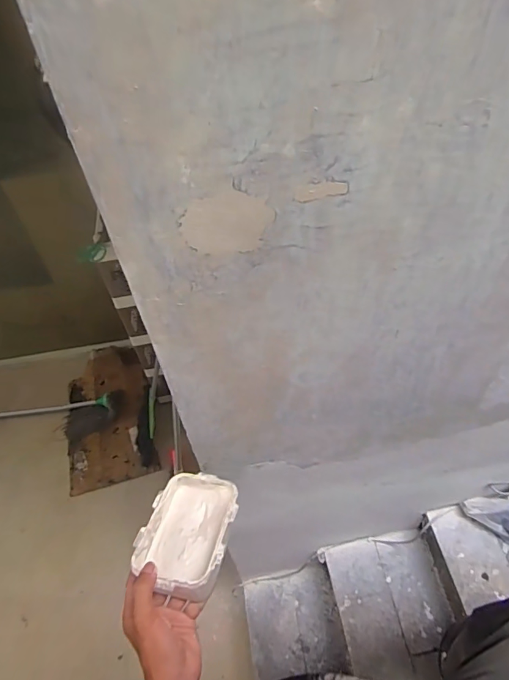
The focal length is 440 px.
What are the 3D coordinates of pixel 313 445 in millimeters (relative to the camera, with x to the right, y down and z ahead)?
(112, 200, 832)

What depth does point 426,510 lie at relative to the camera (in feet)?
4.043

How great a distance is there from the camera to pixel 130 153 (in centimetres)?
36.2

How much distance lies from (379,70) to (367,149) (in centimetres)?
6.4

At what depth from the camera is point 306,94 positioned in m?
0.354

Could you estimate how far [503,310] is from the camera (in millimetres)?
607

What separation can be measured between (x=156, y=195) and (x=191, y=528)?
15.75 inches

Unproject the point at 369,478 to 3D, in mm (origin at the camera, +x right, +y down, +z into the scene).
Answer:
(258, 309, 983)

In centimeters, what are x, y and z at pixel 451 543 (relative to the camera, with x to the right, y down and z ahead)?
(53.2, 54.6, 118.2)

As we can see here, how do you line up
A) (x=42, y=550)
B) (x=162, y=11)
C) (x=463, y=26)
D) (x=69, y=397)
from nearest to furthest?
(x=162, y=11), (x=463, y=26), (x=42, y=550), (x=69, y=397)

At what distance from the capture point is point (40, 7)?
0.285 meters

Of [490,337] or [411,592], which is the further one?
[411,592]

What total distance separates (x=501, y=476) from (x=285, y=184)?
1.053 meters

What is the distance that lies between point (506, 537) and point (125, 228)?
1.249 metres

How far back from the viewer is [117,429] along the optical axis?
2032 millimetres

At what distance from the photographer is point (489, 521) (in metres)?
1.163

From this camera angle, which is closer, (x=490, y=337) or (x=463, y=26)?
(x=463, y=26)

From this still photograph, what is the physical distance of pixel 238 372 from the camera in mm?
611

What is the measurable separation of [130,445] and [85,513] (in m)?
0.321

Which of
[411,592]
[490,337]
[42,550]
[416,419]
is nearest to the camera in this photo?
[490,337]

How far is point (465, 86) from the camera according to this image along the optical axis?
371 mm

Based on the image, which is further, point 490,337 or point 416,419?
point 416,419

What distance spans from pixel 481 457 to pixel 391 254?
0.745 m
